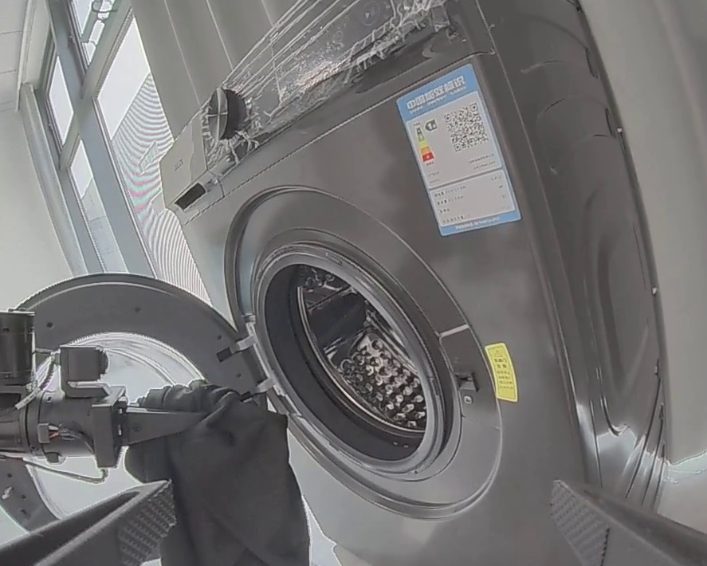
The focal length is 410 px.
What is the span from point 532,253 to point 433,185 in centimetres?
8.8

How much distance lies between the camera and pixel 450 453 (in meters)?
0.418

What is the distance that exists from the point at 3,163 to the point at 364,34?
437.4 centimetres

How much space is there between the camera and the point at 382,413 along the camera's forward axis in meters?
0.638

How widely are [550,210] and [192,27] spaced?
1.204m

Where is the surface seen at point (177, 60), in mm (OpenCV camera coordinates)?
(-550, -690, 1134)

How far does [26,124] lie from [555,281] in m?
4.563

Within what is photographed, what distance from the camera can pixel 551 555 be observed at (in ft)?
1.168

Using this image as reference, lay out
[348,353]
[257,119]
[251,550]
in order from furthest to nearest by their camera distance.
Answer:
[348,353]
[257,119]
[251,550]

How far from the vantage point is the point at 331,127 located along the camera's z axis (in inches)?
13.58

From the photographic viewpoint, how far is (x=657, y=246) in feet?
1.721

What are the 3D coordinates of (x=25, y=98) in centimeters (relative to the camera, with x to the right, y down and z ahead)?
(-300.0, -167.2, 298.3)

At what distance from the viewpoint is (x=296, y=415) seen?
2.156 ft

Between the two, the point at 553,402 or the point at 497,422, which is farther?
the point at 497,422

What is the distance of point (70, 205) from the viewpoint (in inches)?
130.81

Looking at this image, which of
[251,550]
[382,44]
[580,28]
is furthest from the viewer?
[580,28]

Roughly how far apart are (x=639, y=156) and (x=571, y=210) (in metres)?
0.331

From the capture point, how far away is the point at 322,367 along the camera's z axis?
665 millimetres

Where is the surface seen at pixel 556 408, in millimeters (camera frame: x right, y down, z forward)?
(159, 99, 296)

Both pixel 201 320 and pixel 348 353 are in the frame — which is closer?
pixel 201 320

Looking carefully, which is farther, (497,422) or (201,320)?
(201,320)

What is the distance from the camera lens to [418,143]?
0.962 feet

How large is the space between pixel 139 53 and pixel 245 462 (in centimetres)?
224.3
